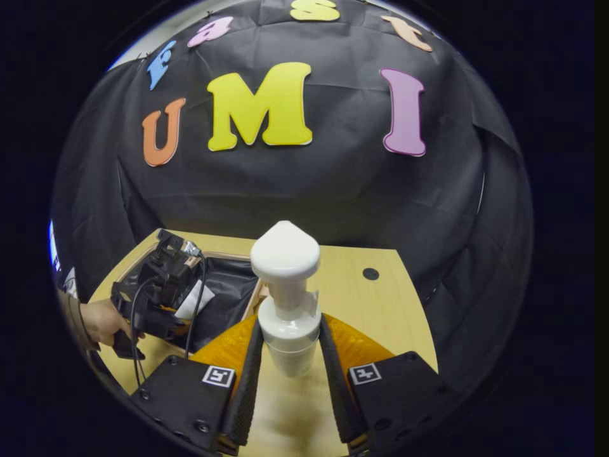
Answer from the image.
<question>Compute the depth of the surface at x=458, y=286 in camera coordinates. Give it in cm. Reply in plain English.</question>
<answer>From where the picture was taken, the surface at x=458, y=286 is about 77.4 centimetres away.</answer>
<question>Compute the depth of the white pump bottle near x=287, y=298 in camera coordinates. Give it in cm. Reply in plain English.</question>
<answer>From where the picture was taken, the white pump bottle near x=287, y=298 is about 9.9 centimetres away.</answer>
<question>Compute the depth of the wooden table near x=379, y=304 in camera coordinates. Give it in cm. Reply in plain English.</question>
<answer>From where the picture was taken, the wooden table near x=379, y=304 is about 49.1 centimetres away.</answer>
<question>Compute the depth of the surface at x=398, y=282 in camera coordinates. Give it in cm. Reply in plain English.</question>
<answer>From where the picture was taken, the surface at x=398, y=282 is about 57.2 centimetres away.</answer>
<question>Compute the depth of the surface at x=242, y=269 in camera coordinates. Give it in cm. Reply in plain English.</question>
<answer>From where the picture was taken, the surface at x=242, y=269 is about 54.9 centimetres away.</answer>
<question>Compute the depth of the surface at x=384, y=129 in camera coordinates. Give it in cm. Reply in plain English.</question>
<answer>From where the picture was taken, the surface at x=384, y=129 is about 54.1 centimetres away.</answer>
